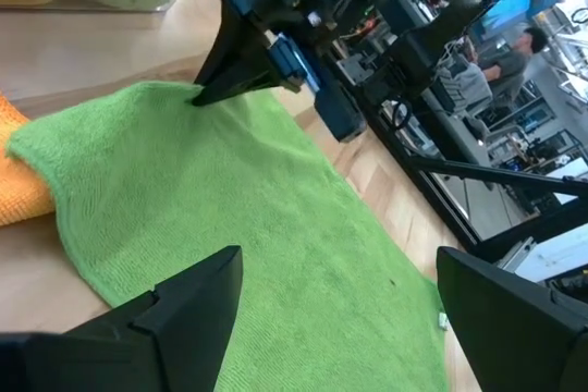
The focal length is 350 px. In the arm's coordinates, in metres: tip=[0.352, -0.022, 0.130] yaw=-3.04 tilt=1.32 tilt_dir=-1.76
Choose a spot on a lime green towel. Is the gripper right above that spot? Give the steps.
Lime green towel: pixel (180, 179)
Where the gripper would land: (133, 372)
Gap right in the picture: about -0.019 m, after correcting for the viewing angle (in raw pixels, the point is right of the landing spot)
Gap up in the picture: about 0.121 m
Picture right, in the arm's axes = (cos(yaw), sin(yaw)) = (cos(-3.04), sin(-3.04)) = (-0.995, -0.101)
Picture up, in the arm's axes = (-sin(yaw), cos(yaw)) = (0.101, -0.995)
Move = gap right * picture right + gap up * picture up = -0.019 * (-0.995, -0.101) + 0.121 * (0.101, -0.995) = (0.031, -0.118) m
New position = tip + move = (0.352, -0.022) + (0.031, -0.118) = (0.383, -0.140) m
Length of the move = sqrt(0.031^2 + (-0.118)^2) = 0.122 m
Lined up (within 0.02 m)? 0.122 >= 0.02, so no
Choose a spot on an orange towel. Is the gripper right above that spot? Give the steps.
Orange towel: pixel (3, 196)
Where the gripper would land: (133, 372)
Gap right in the picture: about -0.085 m
Gap up in the picture: about 0.039 m
Picture right, in the arm's axes = (cos(yaw), sin(yaw)) = (cos(-3.04), sin(-3.04)) = (-0.995, -0.101)
Picture up, in the arm's axes = (-sin(yaw), cos(yaw)) = (0.101, -0.995)
Move = gap right * picture right + gap up * picture up = -0.085 * (-0.995, -0.101) + 0.039 * (0.101, -0.995) = (0.089, -0.030) m
New position = tip + move = (0.352, -0.022) + (0.089, -0.030) = (0.441, -0.052) m
Length of the move = sqrt(0.089^2 + (-0.030)^2) = 0.094 m
Lined up (within 0.02 m)? 0.094 >= 0.02, so no
